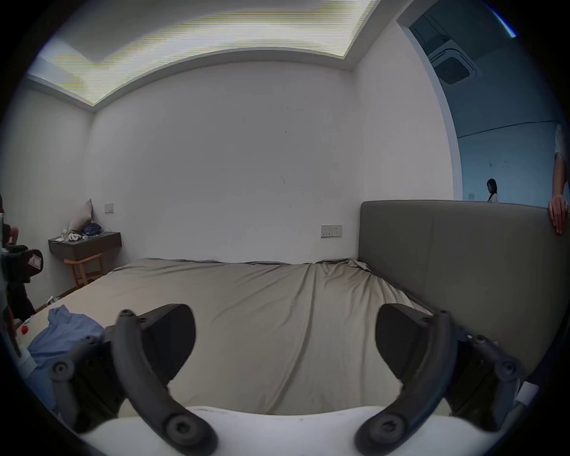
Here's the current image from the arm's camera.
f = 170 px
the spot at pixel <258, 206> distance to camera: 50 in
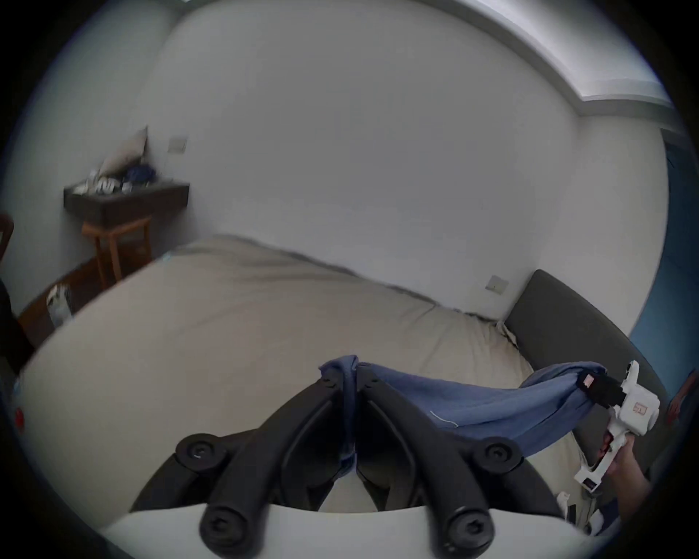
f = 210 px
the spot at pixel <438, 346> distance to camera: 31 in
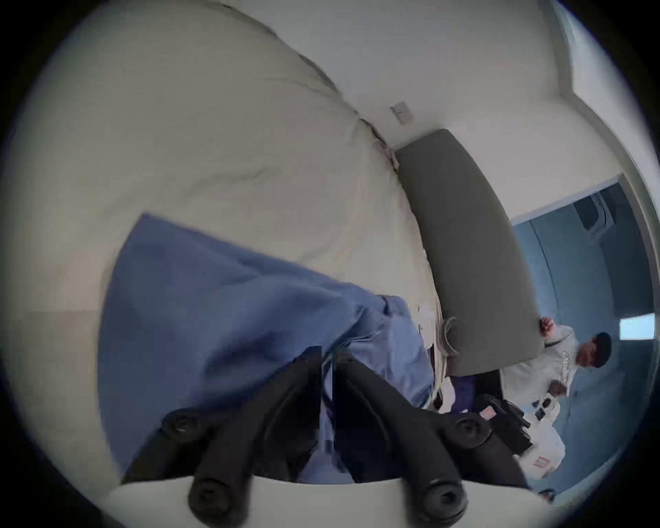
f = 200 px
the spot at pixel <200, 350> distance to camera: 4 in
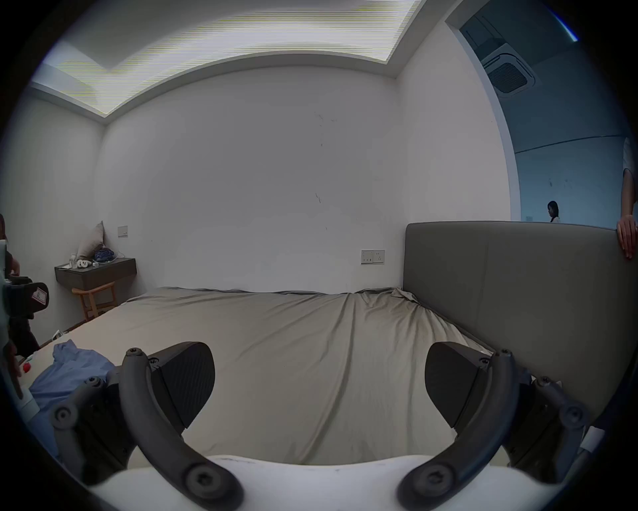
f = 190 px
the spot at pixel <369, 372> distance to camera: 20 in
